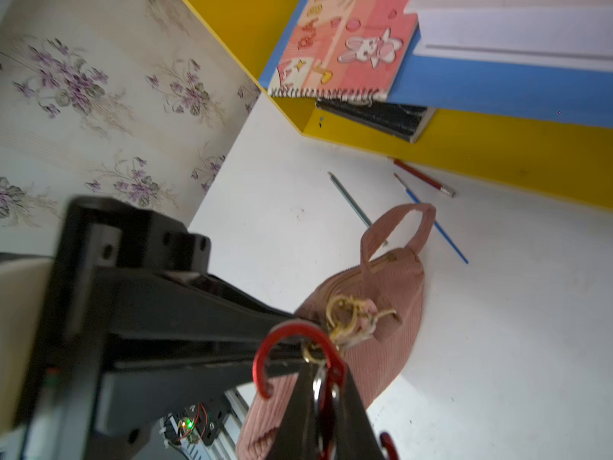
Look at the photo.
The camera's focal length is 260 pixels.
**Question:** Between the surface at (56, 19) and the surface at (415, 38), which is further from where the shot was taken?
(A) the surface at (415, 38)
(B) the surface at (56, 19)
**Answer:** B

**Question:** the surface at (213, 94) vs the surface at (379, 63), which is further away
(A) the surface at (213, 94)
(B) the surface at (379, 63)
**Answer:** A

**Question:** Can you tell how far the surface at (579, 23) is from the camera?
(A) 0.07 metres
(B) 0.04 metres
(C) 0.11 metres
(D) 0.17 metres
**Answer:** D

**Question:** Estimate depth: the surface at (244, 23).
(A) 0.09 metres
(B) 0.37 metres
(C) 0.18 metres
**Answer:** B

